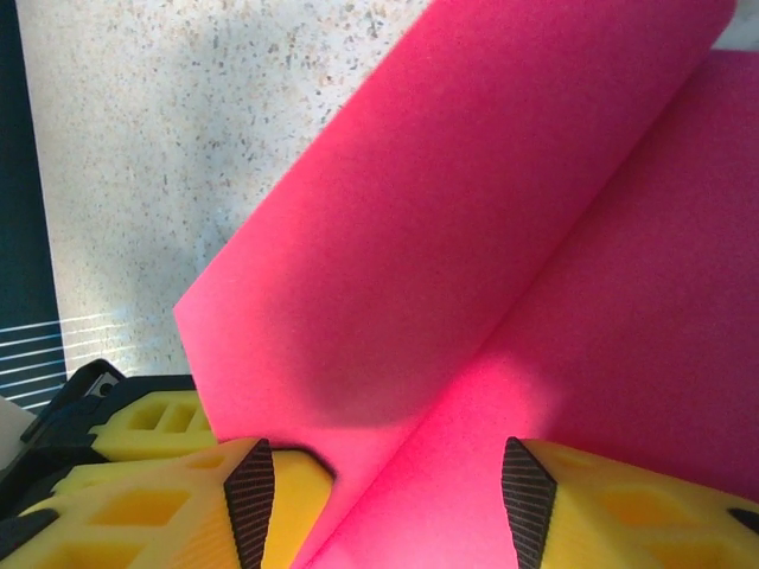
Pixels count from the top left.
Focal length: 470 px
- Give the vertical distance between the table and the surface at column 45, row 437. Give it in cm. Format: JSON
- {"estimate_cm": 7.6}
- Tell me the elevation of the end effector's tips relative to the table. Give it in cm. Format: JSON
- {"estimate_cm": 3.0}
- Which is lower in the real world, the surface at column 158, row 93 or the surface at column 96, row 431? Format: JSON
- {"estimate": "surface at column 158, row 93"}
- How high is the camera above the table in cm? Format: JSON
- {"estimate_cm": 8.9}
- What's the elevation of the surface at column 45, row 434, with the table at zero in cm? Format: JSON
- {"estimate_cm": 7.6}
